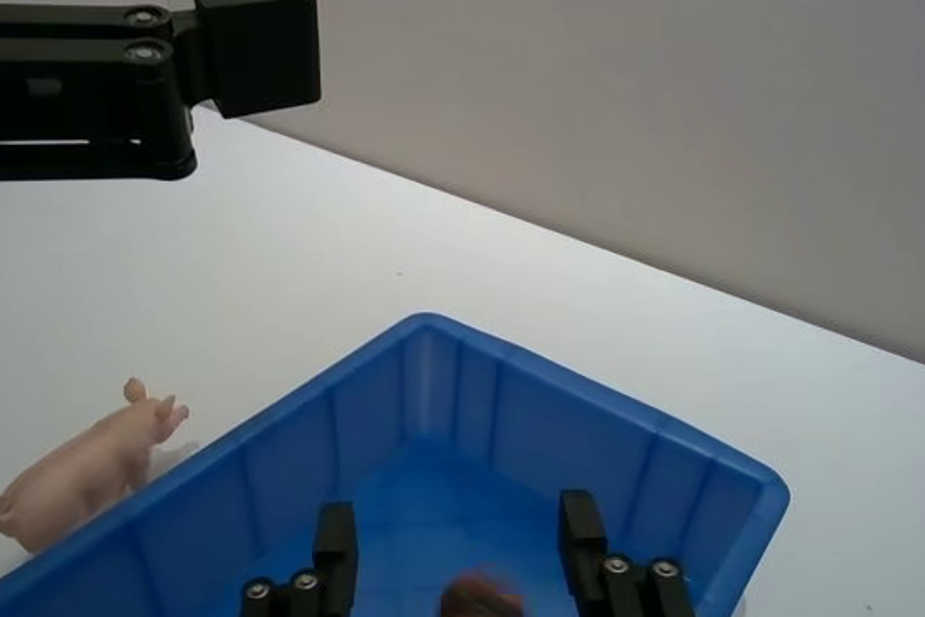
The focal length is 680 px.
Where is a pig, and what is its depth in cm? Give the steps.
Pixel: (102, 466)
Endpoints: (14, 538), (174, 400)
Size in pixels = √((174 - 14)² + (538 - 400)²) = 211 px
Actual size ≈ 8.4 cm
Depth = focal length × actual size / size in pixels = 680 × 8.4 / 211 = 27.1 cm
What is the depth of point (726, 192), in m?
0.462
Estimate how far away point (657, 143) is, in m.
0.474
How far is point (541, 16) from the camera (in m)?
0.480
